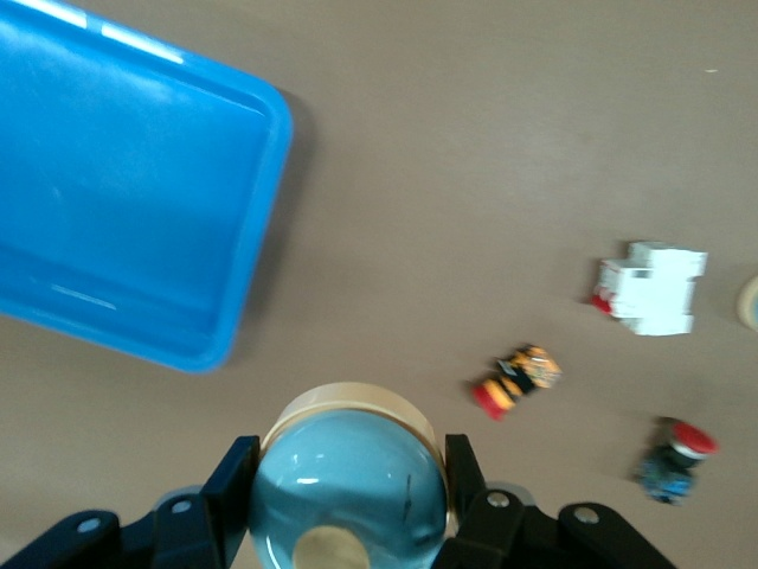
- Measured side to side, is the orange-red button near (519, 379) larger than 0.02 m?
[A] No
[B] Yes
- B
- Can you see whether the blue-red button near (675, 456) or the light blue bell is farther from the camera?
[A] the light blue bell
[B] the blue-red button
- B
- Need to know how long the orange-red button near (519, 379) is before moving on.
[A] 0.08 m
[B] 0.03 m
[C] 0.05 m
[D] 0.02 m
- A
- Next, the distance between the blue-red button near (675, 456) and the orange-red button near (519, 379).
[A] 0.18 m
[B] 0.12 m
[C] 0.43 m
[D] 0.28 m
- A
